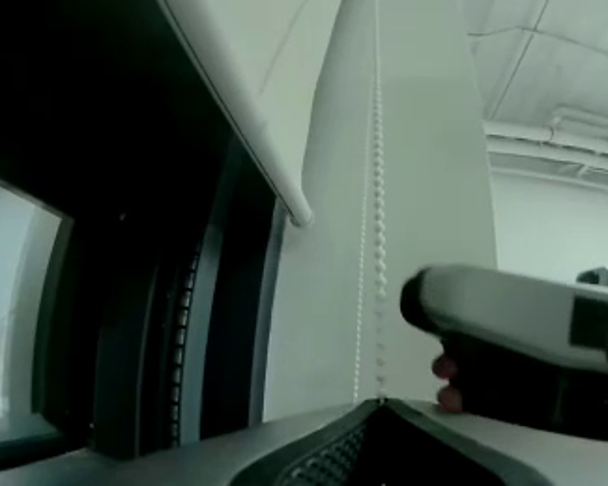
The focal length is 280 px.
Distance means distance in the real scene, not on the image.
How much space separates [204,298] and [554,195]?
255.1 cm

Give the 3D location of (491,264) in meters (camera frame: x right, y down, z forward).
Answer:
(0.184, 0.020, 0.238)

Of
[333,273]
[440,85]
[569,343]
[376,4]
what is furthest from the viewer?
[376,4]

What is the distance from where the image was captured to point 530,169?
169.8 cm

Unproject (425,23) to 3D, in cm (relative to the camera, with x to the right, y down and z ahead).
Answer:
(18.1, -38.2, 38.7)

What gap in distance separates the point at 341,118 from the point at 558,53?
6.384ft

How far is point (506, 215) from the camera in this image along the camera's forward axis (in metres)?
1.735

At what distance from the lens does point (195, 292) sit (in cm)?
22.8

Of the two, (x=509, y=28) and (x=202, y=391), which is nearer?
(x=202, y=391)

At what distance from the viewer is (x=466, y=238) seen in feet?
0.835

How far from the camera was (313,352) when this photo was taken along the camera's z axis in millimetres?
262

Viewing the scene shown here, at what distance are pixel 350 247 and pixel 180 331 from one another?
173mm

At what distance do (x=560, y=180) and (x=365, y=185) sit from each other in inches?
98.02

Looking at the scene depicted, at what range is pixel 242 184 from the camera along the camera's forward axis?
293 millimetres

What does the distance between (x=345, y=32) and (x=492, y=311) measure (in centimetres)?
49.9

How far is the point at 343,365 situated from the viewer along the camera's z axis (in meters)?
0.250

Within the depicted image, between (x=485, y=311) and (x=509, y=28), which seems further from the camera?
(x=509, y=28)

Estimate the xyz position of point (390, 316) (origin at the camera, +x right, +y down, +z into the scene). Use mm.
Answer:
(79, 70, 252)

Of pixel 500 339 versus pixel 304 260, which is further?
pixel 304 260

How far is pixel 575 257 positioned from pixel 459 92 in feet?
7.205

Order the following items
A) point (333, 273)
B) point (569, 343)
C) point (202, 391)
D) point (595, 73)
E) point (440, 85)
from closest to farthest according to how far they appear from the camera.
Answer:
point (569, 343)
point (202, 391)
point (333, 273)
point (440, 85)
point (595, 73)

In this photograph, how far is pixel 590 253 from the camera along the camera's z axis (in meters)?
1.470

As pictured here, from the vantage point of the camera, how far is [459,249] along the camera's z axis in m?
0.253
